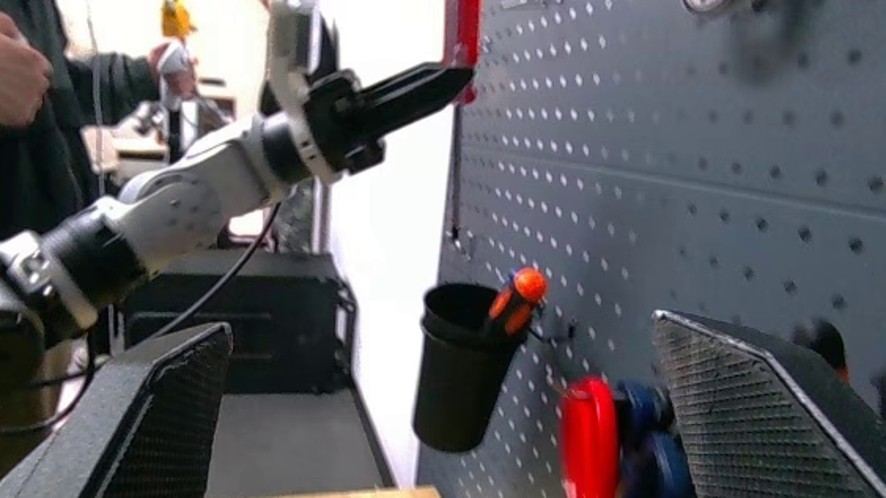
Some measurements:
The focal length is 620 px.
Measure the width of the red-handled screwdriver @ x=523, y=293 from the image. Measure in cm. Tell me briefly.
The true width of the red-handled screwdriver @ x=523, y=293 is 2.5 centimeters.

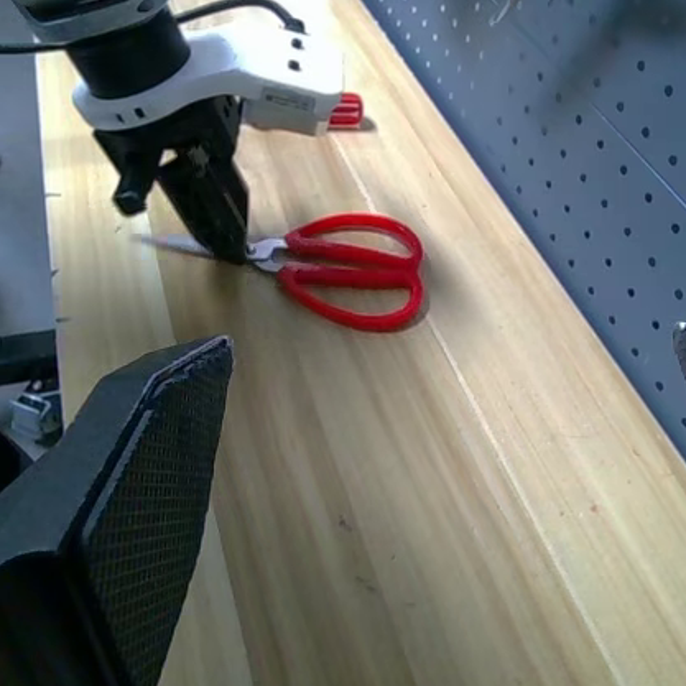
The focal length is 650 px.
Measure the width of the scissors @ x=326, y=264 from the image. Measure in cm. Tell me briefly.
The true width of the scissors @ x=326, y=264 is 9.0 centimeters.

